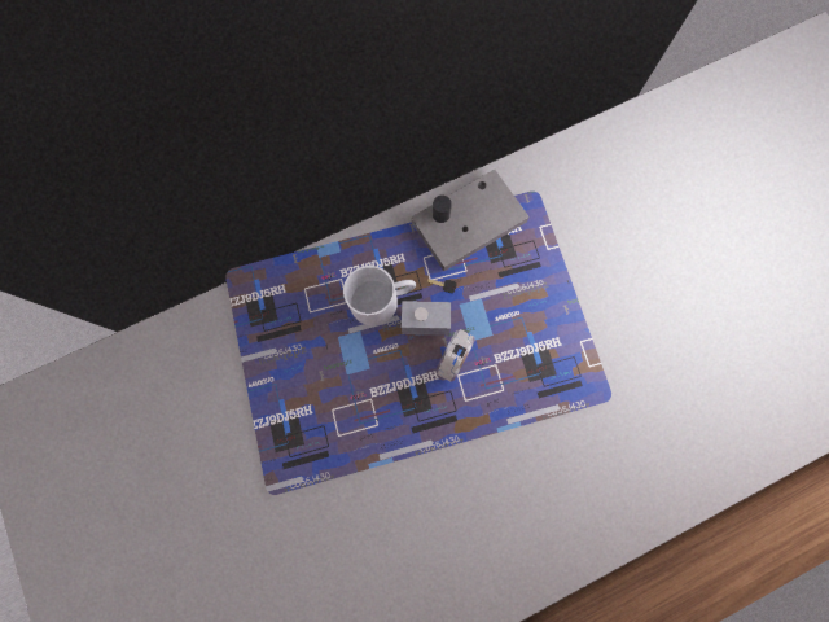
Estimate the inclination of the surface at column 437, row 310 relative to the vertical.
90 degrees
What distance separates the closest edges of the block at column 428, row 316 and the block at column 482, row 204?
3 in
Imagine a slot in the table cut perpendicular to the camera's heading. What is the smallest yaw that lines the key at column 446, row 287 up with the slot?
17 degrees
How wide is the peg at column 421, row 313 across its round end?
1 in
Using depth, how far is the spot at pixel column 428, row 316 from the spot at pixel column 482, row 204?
10 in
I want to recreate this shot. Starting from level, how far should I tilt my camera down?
76 degrees
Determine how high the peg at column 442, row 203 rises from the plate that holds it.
2 in
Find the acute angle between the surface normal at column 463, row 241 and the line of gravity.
0 degrees
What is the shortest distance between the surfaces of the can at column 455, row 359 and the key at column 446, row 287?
3 in
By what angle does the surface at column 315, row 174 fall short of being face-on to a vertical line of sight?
90 degrees
